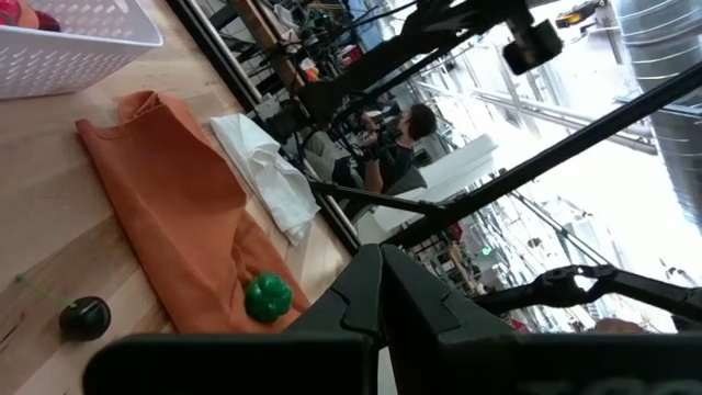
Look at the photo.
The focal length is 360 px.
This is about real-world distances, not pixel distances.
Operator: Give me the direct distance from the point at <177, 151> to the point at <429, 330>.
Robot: 33.5 centimetres
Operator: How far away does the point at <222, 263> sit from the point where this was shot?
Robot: 30.6 centimetres
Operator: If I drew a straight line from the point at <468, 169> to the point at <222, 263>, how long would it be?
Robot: 388.6 centimetres
